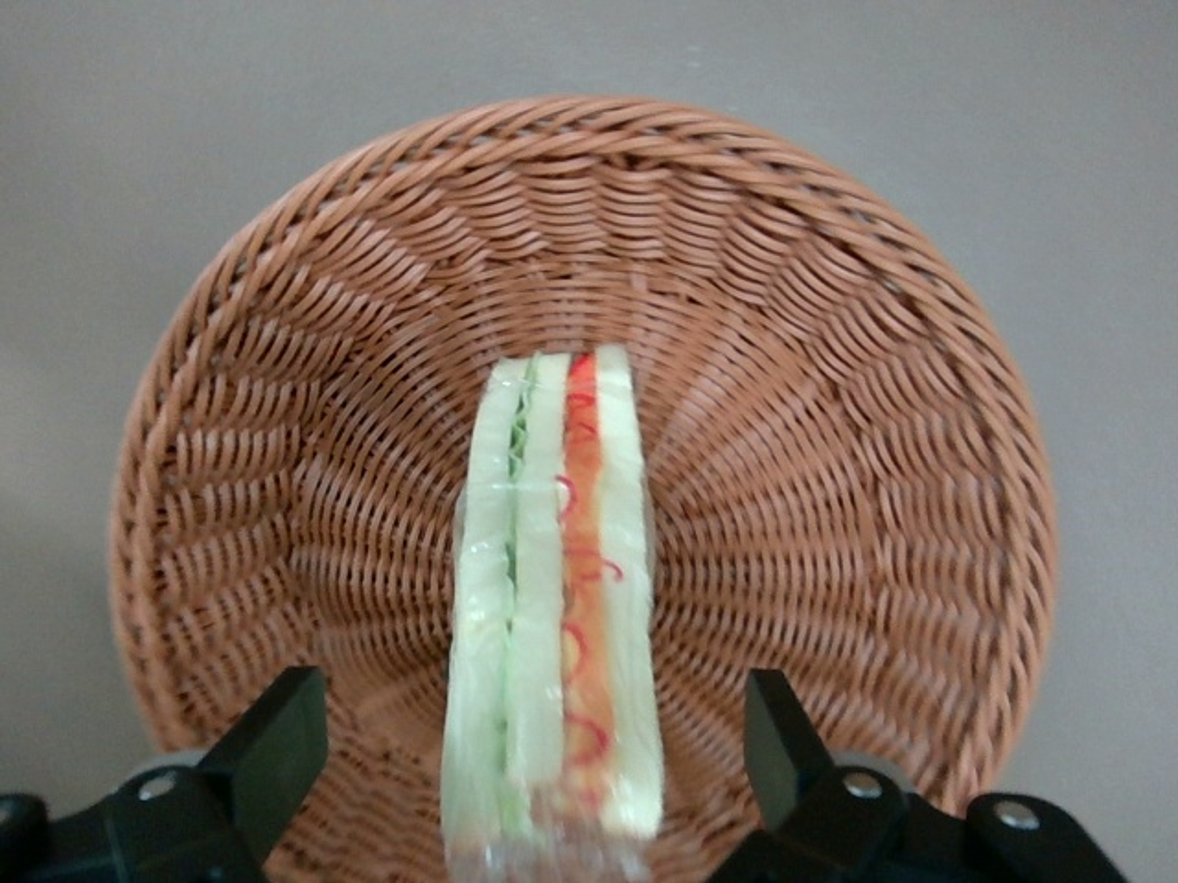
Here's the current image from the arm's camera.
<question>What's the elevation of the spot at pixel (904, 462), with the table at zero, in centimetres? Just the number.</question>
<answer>2.2</answer>
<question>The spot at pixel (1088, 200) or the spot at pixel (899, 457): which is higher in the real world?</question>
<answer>spot at pixel (899, 457)</answer>
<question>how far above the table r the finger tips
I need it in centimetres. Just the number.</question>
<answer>11.1</answer>
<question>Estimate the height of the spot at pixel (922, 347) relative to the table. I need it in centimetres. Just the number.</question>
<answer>4.3</answer>
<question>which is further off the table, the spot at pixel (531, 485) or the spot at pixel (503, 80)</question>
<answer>spot at pixel (531, 485)</answer>
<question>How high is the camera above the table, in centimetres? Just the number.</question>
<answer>26.4</answer>
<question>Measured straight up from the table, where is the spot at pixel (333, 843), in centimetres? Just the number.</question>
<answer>4.1</answer>
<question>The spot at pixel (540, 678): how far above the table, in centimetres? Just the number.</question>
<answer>11.2</answer>
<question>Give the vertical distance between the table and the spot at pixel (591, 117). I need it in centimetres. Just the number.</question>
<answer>5.4</answer>
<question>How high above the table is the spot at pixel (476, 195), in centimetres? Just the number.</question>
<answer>3.9</answer>
